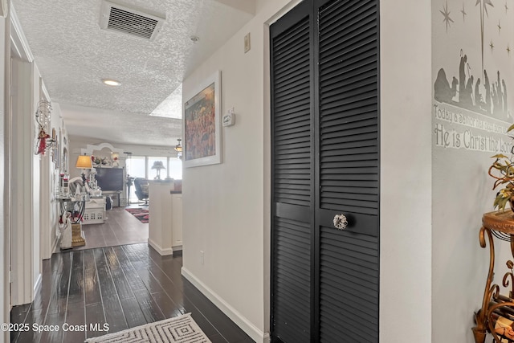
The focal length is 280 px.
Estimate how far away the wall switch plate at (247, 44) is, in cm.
206.4
